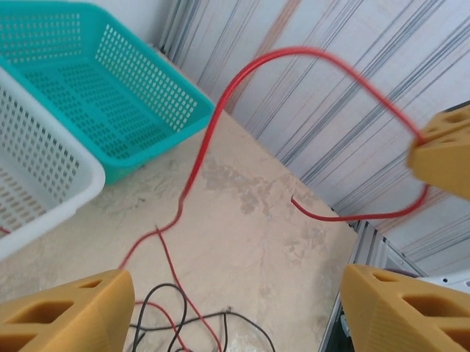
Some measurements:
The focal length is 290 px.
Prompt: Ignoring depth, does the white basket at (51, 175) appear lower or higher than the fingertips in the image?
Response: higher

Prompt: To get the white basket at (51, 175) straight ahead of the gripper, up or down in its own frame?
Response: down

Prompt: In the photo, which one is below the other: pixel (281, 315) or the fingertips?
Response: pixel (281, 315)

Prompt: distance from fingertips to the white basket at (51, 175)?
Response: 0.368 metres

